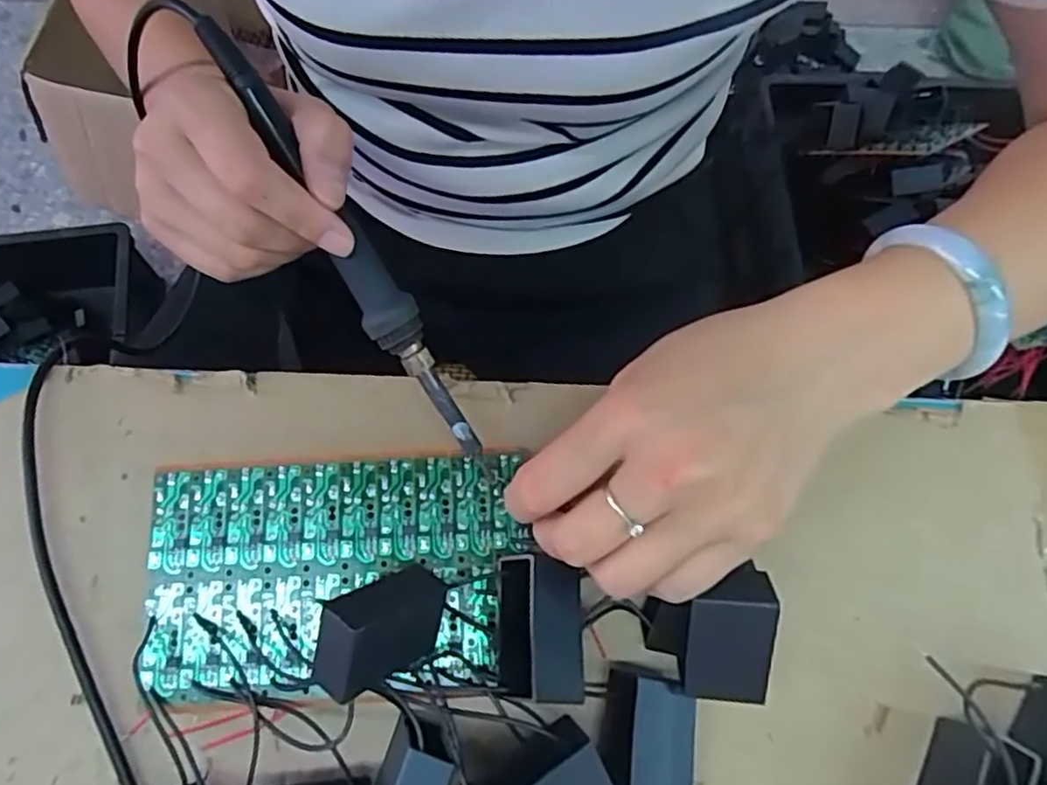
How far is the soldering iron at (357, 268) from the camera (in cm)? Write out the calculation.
Edge pixels: (228, 36), (465, 452)
Actual span parallel to the image plane ≈ 18.9 cm
Apparent span = √((465 − 228)² + (452 − 36)²) = 479 px
Focal length ≈ 670 px
Distance = focal length × actual span ÷ apparent span = 670 × 18.9 ÷ 479 = 26.4 cm
